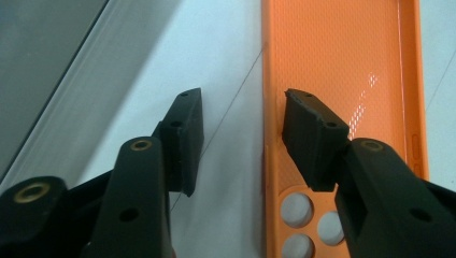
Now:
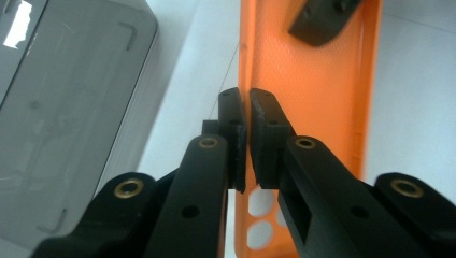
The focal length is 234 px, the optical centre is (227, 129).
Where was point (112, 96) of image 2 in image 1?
[49, 19]
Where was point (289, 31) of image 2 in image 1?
moved
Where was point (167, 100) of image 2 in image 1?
[161, 51]
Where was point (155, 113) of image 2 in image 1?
[135, 71]
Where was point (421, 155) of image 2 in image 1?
out of view
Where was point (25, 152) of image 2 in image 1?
out of view
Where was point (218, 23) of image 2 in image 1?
out of view
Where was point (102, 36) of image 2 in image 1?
out of view
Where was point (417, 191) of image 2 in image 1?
on the gripper
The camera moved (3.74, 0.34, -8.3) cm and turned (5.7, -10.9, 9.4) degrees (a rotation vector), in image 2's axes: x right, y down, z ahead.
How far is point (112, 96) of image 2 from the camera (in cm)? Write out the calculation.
Match in image 1: (49, 19)
Lens distortion: small
With the camera's turn undone = (49, 19) rotated by (-5.7, 10.9, -9.4) degrees = (104, 79)
Parallax in y = 79 - 96 = -17 px
Pixels from centre = 79 - 129 = -50 px
Depth = (focal length * move down - pixels from centre * move ahead) / parallax = (234 * 0.34 - (-50) * (-8.3)) / (-17) = (79.56 - 415) / (-17) = -335.44 / (-17) = 19.7 cm
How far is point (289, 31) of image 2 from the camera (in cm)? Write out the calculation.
Match in image 1: it moved, so can't triangulate
Estimated depth ~ 10.4 cm
